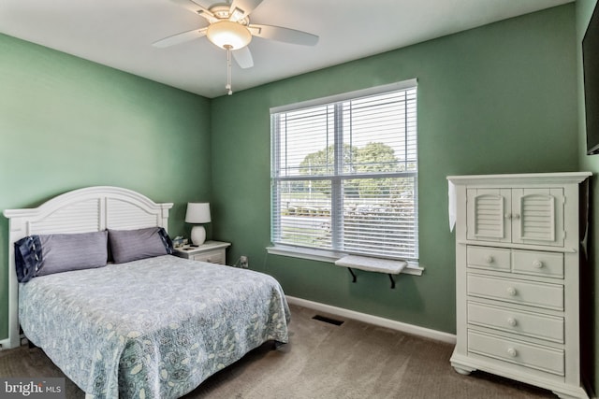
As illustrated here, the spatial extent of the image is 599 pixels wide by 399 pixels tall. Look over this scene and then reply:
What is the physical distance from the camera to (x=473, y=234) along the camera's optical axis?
7.11 feet

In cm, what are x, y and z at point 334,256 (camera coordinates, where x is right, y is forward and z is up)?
(38, 328, -61)

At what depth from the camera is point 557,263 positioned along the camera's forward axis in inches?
75.1

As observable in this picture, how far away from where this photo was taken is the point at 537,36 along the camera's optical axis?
7.48 ft

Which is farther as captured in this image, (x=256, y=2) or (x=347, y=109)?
(x=347, y=109)

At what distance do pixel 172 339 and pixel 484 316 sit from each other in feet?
6.72

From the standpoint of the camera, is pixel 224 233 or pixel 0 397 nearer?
pixel 0 397

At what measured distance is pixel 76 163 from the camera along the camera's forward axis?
3043 mm

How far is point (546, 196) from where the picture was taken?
76.2 inches

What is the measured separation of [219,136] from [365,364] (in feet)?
10.9

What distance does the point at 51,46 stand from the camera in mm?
2814

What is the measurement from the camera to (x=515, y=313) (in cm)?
202

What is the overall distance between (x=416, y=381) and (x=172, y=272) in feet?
6.84

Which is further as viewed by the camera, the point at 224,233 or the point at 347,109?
the point at 224,233

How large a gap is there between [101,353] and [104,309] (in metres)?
0.30

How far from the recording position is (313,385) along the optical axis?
2070mm

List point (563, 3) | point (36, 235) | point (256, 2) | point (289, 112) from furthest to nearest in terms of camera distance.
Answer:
point (289, 112), point (36, 235), point (563, 3), point (256, 2)

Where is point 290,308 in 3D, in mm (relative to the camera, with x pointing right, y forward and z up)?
(-101, 3459, -1243)

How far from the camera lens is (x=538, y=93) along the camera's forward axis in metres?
2.28

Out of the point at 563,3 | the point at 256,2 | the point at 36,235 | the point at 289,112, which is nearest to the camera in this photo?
the point at 256,2

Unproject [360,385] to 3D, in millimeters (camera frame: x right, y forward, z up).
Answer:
(417, 2072, -1266)

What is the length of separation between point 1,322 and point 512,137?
4470mm

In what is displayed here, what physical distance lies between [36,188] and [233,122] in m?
2.22
